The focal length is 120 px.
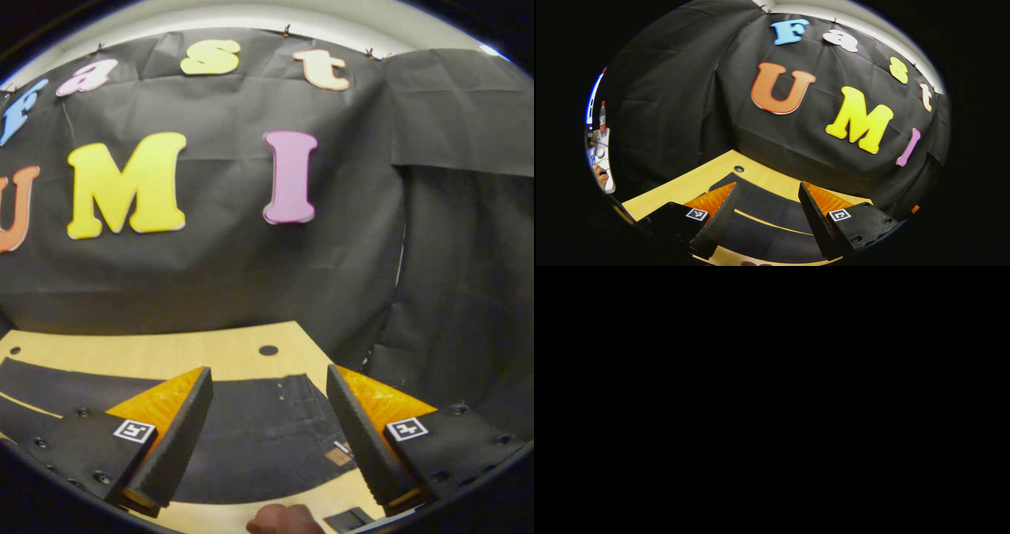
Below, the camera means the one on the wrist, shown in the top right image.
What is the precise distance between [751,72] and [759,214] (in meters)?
0.723

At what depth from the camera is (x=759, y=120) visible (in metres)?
0.620

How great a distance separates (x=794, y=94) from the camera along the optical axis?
0.553m

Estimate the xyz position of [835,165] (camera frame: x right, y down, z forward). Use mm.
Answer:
(324, 193, 555)

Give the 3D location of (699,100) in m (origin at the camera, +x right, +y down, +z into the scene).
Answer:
(-0.427, -0.216, 0.601)

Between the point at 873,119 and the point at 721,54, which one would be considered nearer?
the point at 873,119

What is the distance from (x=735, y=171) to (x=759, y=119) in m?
0.311

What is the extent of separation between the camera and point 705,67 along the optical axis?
21.07 inches

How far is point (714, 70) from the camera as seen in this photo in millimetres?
590

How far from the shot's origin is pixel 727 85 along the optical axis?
61.3 cm

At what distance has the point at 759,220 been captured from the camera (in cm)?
27.2

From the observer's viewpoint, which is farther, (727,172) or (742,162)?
(742,162)

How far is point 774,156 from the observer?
64.1 centimetres

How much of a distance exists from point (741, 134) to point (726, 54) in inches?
22.83

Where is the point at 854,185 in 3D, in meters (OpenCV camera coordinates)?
(0.491, 0.353, 0.552)

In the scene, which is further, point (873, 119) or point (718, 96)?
point (718, 96)

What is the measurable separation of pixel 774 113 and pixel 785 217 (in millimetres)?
506

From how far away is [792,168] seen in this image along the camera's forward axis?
62.6 cm

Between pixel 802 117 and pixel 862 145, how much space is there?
35.2cm

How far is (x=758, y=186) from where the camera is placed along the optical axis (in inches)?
17.77

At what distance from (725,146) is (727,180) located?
36.4 centimetres
